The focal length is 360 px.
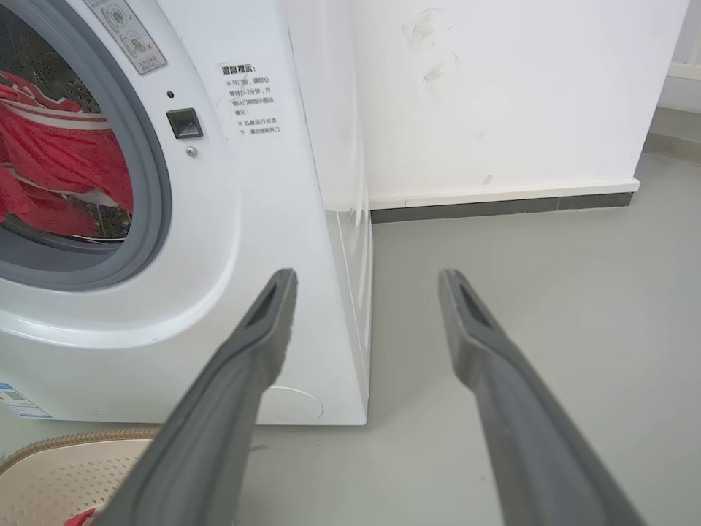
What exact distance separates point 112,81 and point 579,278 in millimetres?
824

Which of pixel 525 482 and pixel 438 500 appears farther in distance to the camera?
pixel 438 500

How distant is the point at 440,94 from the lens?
2.555 feet

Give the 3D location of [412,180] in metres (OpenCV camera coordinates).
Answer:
(0.158, -0.211, 0.915)

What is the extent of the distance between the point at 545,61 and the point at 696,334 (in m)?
0.595

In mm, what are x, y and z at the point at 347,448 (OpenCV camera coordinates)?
(-5, 278, 543)

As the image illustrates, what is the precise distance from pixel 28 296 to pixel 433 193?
0.810 m

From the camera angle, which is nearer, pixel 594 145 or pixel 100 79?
pixel 100 79

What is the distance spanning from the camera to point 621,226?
0.842 metres

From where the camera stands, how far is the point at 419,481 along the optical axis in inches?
19.40

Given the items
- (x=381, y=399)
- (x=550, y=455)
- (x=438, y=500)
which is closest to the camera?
(x=550, y=455)

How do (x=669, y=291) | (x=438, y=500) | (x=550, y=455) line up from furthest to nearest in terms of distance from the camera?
(x=669, y=291), (x=438, y=500), (x=550, y=455)

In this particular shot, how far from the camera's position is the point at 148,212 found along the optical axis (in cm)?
33.5

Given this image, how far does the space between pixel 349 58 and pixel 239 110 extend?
44.2 centimetres

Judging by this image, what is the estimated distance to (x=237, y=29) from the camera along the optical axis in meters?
0.222

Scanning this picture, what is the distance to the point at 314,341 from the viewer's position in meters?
0.414

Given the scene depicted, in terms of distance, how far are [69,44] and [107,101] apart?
4.2cm

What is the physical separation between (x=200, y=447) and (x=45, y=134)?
40.5cm

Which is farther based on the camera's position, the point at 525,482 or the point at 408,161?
the point at 408,161

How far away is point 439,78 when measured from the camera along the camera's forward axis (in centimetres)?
75.8

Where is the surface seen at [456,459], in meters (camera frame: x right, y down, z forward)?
(0.150, 0.279, 0.506)

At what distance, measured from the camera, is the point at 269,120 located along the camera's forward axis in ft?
0.842

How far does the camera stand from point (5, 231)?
433mm
